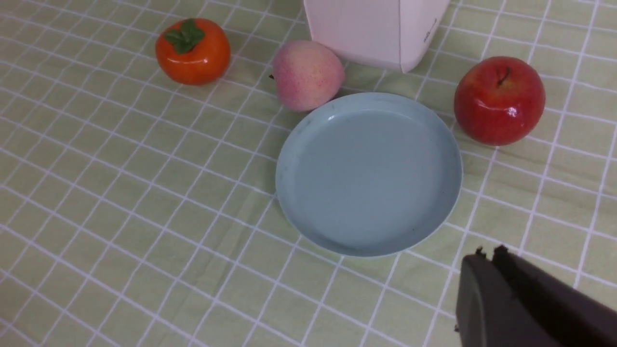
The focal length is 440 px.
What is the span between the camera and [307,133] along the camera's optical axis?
0.485 metres

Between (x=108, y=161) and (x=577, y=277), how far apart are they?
51.8cm

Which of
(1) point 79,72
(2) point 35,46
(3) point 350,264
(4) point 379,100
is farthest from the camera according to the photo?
(2) point 35,46

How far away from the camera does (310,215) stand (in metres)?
0.446

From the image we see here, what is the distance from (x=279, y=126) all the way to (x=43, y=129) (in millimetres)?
336

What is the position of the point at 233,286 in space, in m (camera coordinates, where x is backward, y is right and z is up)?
(-0.432, -0.083, -0.104)

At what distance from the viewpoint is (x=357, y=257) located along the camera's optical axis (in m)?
0.399

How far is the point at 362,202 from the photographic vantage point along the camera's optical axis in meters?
0.442

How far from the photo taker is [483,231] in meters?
0.405

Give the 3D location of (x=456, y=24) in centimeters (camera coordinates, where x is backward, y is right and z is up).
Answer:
(-52.6, 16.6, 18.8)

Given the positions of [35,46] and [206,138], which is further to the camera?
[35,46]

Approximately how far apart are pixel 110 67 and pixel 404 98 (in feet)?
1.387

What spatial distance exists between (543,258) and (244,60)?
16.32 inches

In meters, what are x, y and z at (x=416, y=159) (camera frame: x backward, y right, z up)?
(-0.450, 0.102, 0.023)

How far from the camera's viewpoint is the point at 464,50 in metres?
0.506

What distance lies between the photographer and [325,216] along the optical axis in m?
0.443

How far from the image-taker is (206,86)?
56.5 cm

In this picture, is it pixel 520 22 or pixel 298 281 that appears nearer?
pixel 298 281

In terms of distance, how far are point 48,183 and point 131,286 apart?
19.8cm

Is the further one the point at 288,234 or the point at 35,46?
the point at 35,46

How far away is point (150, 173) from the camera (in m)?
0.519

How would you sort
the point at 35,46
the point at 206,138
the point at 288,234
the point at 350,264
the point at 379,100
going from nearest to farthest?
the point at 350,264 → the point at 288,234 → the point at 379,100 → the point at 206,138 → the point at 35,46

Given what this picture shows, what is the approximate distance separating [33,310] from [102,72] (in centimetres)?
33.1
